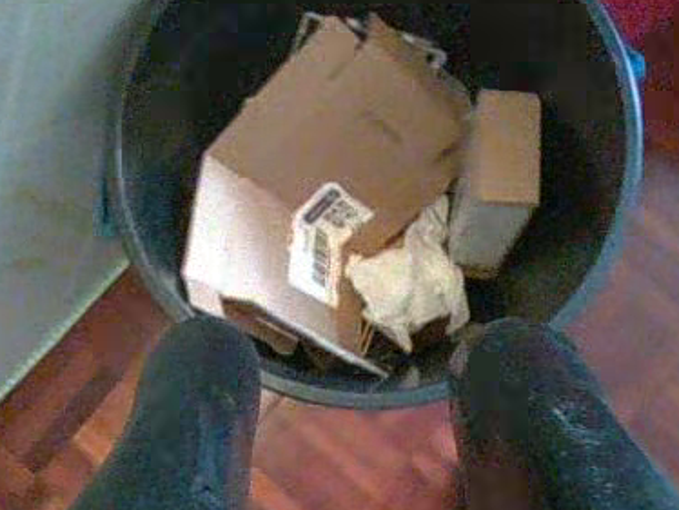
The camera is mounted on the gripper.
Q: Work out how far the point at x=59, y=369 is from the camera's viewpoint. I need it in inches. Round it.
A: Around 21 inches.
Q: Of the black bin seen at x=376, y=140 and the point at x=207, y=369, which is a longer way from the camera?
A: It's the black bin seen at x=376, y=140.
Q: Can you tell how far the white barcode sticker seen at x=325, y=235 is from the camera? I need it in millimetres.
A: The camera is 433 millimetres from the white barcode sticker seen at x=325, y=235.
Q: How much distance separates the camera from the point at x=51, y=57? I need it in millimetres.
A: I'd estimate 297 millimetres.
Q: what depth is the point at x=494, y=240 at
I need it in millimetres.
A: About 409 millimetres from the camera.
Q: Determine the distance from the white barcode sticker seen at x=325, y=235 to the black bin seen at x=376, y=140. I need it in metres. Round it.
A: Roughly 0.06 metres in a straight line.
